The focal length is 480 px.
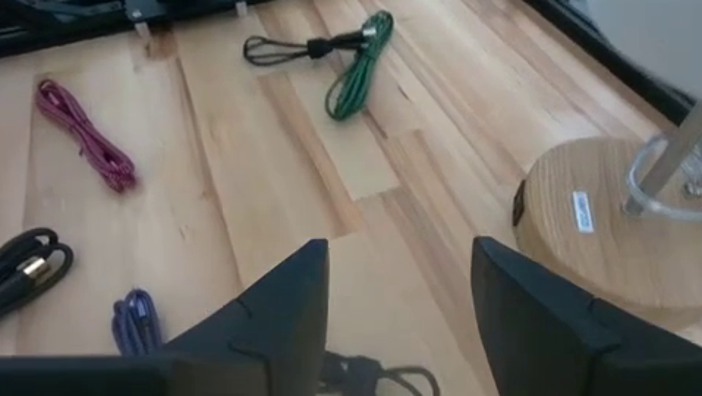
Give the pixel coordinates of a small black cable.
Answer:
(378, 382)

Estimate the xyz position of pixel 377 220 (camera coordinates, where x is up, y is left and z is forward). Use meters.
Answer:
(-0.016, -0.019, 0.348)

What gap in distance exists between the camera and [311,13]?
1.715 feet

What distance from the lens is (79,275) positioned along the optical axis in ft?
1.065

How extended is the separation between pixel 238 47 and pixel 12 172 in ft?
0.751

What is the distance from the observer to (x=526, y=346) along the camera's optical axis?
0.262 feet

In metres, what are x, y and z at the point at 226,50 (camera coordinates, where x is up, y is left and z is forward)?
(0.151, 0.128, 0.483)

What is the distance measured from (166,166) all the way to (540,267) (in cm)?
35.0

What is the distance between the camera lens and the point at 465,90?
0.438m

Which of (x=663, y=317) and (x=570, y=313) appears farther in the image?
(x=663, y=317)

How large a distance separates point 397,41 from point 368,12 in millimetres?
64

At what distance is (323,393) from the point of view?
27.4cm

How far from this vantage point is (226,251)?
0.334 metres

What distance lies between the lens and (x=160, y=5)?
0.494 m

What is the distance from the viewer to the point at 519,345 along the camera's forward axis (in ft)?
0.272

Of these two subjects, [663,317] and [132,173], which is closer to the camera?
[663,317]

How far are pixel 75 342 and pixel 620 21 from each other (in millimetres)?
339
